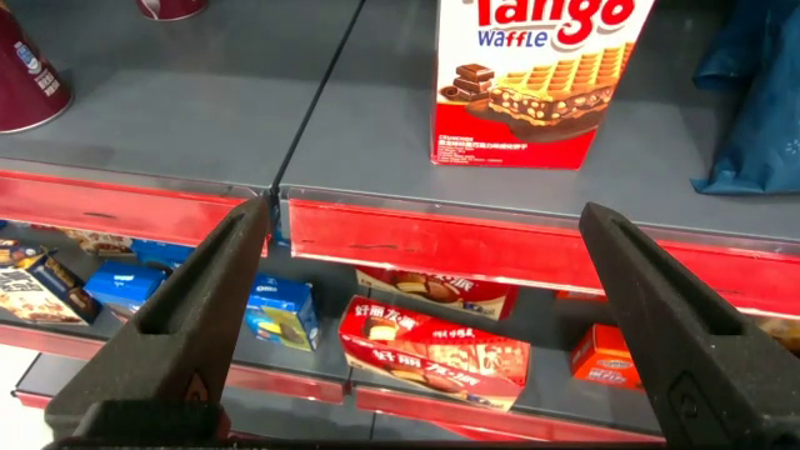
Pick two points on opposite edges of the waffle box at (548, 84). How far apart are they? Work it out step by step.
Actual span ≈ 9.7 cm
Endpoints: (436, 84), (616, 84)
Apparent span = 616 − 436 = 180 px
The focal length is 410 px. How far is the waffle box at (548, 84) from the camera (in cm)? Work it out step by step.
Depth = focal length × actual span / apparent span = 410 × 9.7 / 180 = 22.1 cm
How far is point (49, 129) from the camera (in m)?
0.315
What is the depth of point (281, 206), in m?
0.267
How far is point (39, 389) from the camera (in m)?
0.964
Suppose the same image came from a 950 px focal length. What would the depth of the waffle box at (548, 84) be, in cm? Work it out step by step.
Depth = focal length × actual span / apparent span = 950 × 9.7 / 180 = 51.2 cm
